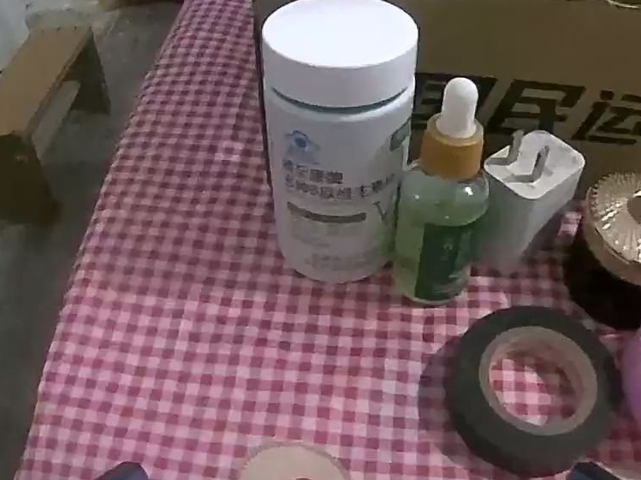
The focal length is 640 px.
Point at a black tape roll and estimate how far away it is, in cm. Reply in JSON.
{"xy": [525, 447], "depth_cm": 21.0}
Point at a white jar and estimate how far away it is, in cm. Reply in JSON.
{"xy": [340, 57], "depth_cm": 18.1}
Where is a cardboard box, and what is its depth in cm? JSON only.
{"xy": [620, 19], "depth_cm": 21.1}
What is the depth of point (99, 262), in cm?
26.5
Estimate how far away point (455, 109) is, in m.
0.19
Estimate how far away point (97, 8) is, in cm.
129.3
